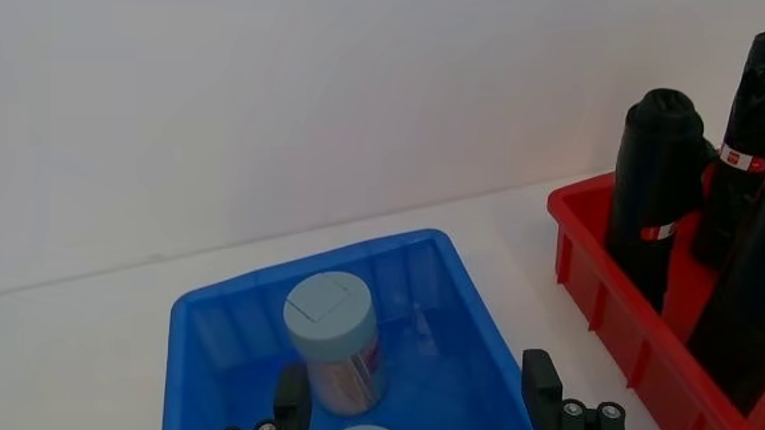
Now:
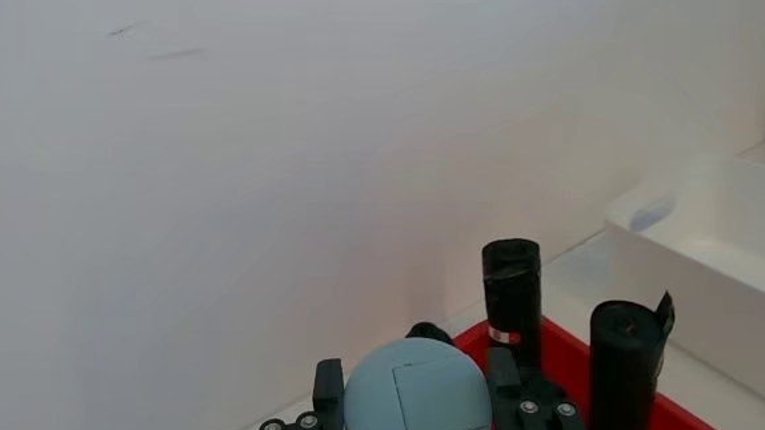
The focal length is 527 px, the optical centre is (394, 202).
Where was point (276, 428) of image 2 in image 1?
on the gripper
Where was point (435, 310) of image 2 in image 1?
hidden
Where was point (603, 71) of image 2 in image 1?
out of view
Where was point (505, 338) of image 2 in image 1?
[745, 163]
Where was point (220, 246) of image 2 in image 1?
out of view
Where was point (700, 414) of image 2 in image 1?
out of view
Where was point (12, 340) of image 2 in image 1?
[192, 28]
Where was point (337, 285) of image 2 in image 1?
[529, 78]
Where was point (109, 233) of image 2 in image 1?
out of view
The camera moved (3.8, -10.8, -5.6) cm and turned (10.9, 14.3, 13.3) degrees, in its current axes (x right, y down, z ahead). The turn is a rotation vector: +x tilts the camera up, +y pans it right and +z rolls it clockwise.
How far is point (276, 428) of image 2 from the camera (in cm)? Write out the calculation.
In image 1: it moves with the camera, so can't triangulate
Depth by eye ~ 15.4 cm
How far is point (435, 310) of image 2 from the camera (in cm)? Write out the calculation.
In image 1: hidden, so can't triangulate
Depth by eye ~ 58.9 cm
